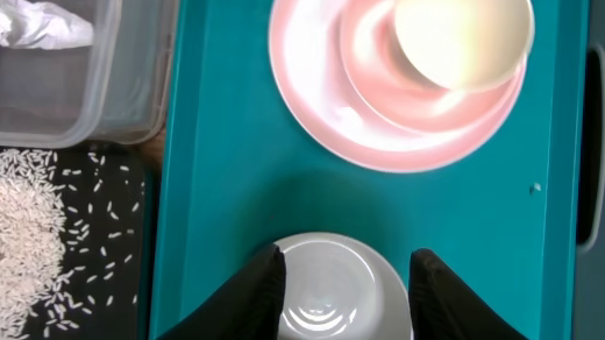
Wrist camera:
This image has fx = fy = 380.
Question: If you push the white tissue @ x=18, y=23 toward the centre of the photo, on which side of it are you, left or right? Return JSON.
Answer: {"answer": "left"}

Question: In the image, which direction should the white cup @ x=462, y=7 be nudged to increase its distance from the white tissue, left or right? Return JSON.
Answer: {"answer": "right"}

